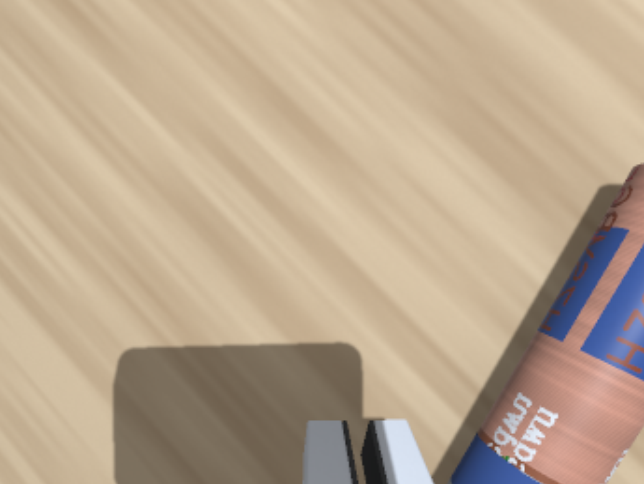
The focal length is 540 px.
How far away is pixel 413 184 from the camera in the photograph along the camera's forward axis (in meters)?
0.116

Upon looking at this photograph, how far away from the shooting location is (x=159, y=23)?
0.123m

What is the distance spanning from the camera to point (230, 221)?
0.391ft

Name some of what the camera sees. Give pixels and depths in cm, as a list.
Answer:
- battery (605,357): 9.1 cm

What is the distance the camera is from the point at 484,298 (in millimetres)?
113

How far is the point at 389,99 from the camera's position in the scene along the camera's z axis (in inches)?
4.60

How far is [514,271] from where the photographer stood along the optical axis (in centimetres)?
11.3

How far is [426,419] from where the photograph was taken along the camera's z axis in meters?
0.113

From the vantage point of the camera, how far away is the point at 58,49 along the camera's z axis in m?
0.125
